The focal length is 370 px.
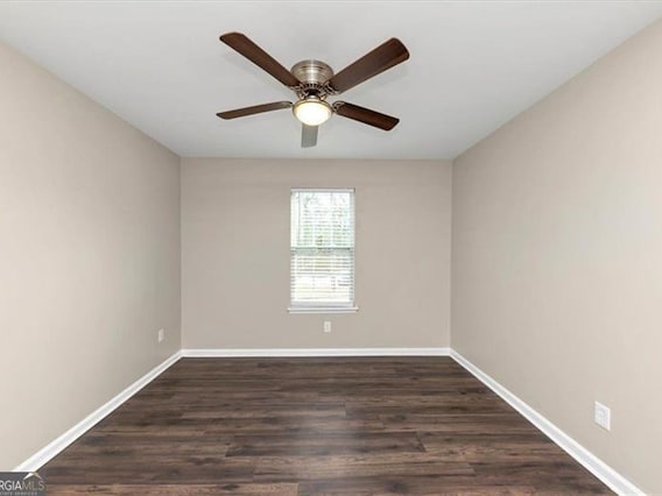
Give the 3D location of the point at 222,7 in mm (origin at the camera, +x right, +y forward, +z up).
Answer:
(-485, 1698, 1076)

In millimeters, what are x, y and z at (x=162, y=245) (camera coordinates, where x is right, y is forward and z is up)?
(-1751, 3986, 30)

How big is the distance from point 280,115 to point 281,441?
2.41m

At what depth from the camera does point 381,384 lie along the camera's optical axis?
350 cm

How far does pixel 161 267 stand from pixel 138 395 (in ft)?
4.09

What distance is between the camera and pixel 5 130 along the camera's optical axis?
2043mm

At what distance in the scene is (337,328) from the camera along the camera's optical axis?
4.49 m

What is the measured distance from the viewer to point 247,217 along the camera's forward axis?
14.7ft

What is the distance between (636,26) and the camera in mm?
1755

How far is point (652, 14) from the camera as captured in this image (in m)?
1.66

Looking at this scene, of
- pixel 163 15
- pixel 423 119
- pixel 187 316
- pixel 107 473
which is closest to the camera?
pixel 163 15

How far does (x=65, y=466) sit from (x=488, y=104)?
3625 mm

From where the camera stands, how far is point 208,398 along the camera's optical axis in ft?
10.6

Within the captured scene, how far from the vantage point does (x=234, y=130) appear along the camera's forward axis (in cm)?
343

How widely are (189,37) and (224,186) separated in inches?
102

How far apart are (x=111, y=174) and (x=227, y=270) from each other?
1.74m

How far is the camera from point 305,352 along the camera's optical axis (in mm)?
4481

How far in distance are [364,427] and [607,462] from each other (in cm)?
145

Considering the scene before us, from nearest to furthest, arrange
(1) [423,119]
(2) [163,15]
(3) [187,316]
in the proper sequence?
1. (2) [163,15]
2. (1) [423,119]
3. (3) [187,316]

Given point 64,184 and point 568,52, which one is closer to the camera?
point 568,52

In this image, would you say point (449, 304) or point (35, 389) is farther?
point (449, 304)

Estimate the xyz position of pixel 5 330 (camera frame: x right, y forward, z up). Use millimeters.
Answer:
(-1722, 2059, -435)

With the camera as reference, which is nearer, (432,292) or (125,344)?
(125,344)
